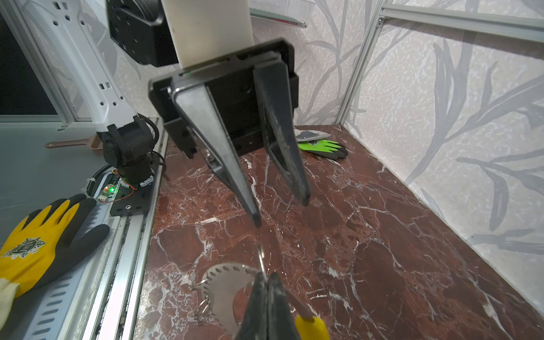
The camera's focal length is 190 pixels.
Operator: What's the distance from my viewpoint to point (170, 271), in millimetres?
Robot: Roughly 336 millimetres from the viewpoint.
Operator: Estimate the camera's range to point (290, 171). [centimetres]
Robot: Close to 10.5 centimetres.
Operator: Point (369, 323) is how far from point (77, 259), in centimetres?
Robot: Around 49.4 centimetres.
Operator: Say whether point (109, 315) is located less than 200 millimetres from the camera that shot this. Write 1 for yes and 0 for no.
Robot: 0
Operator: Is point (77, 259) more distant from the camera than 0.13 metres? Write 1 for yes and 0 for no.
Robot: 1
